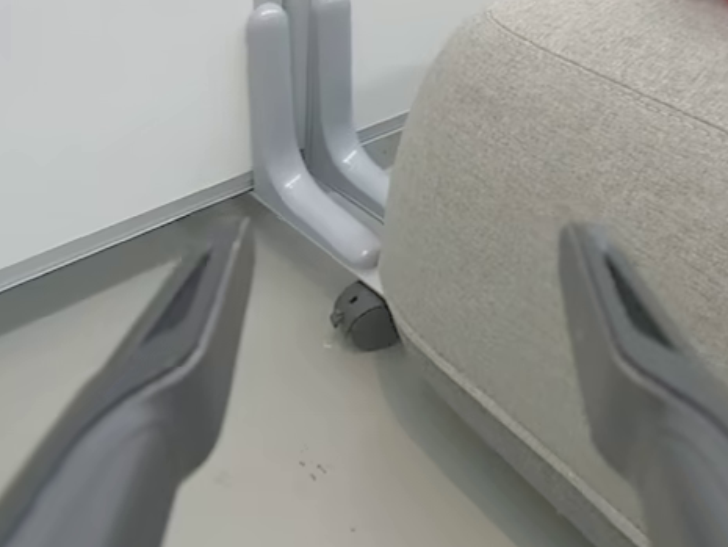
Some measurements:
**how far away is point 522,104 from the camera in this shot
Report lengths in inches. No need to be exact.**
15 inches.

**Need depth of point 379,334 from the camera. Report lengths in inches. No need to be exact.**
25 inches.

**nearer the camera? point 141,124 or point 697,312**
Point 697,312.

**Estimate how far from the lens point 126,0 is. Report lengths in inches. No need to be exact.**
21 inches.

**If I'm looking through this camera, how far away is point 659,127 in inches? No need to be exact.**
13 inches.

